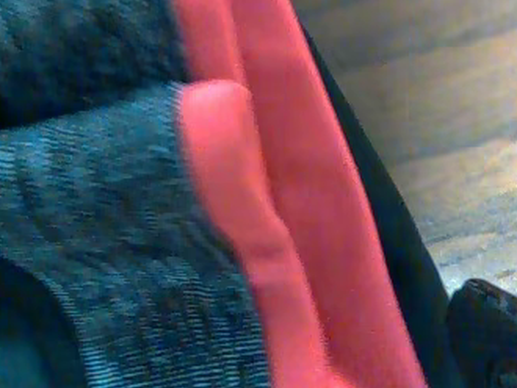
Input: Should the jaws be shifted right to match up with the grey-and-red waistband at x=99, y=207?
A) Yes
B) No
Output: B)
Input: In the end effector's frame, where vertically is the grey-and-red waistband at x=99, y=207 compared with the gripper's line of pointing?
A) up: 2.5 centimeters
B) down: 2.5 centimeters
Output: A)
